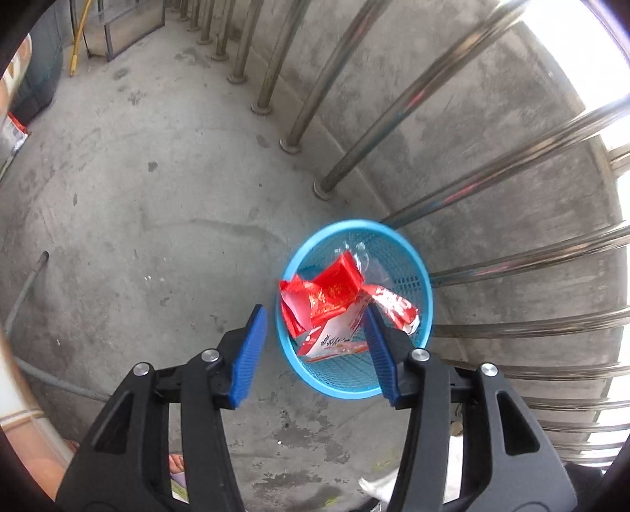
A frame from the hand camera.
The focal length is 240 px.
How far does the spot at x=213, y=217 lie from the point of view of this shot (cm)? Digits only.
48.1
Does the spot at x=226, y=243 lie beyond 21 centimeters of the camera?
yes
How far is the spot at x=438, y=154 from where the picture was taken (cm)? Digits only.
42.9
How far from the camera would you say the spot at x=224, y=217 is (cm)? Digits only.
49.0
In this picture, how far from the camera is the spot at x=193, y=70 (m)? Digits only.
0.526
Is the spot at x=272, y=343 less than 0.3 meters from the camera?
no
